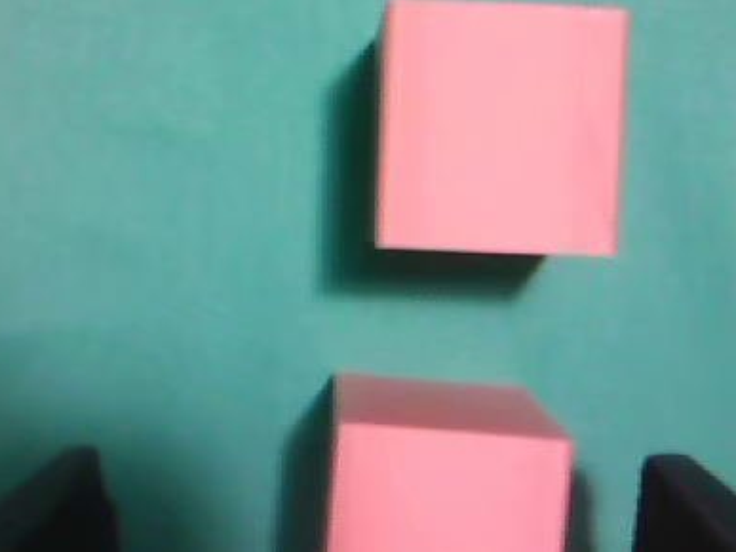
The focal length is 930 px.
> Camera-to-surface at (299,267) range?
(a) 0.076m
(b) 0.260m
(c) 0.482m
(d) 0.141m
(d)
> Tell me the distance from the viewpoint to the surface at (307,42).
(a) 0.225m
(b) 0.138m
(b)
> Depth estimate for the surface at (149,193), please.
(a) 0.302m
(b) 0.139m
(b)
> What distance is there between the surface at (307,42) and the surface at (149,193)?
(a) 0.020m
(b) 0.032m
(b)
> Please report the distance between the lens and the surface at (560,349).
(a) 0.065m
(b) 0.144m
(b)
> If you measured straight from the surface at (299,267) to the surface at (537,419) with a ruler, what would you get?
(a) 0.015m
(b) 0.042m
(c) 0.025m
(b)
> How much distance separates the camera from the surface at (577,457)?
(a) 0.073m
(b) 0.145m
(b)
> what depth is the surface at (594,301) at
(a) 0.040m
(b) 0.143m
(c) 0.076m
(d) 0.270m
(b)
